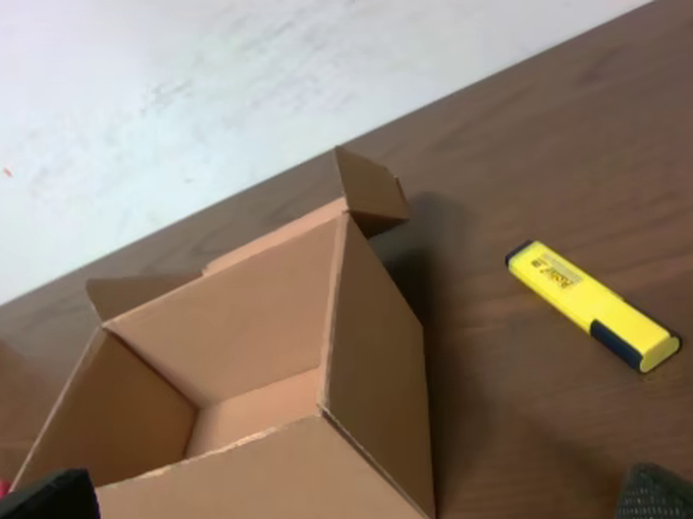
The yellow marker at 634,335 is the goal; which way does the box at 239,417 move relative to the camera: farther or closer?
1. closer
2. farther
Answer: 1.
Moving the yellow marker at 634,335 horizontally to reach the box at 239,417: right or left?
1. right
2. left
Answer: 2.
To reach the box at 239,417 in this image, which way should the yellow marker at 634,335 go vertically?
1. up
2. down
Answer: 2.
